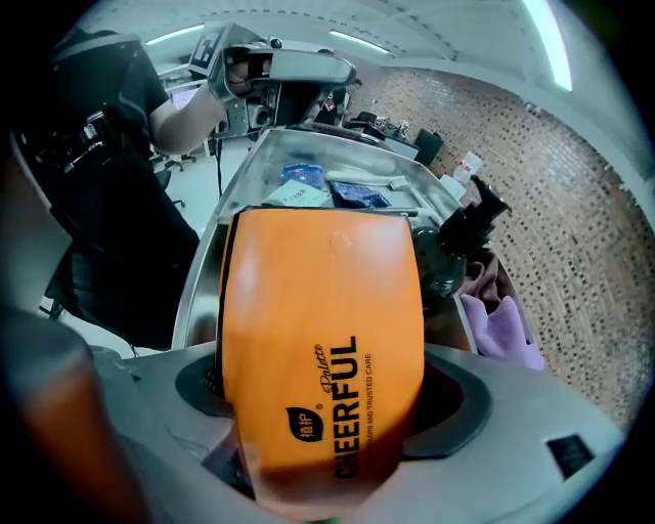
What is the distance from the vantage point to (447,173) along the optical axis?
246.4 cm

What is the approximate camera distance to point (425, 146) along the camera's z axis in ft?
7.896

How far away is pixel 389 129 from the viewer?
1231 millimetres
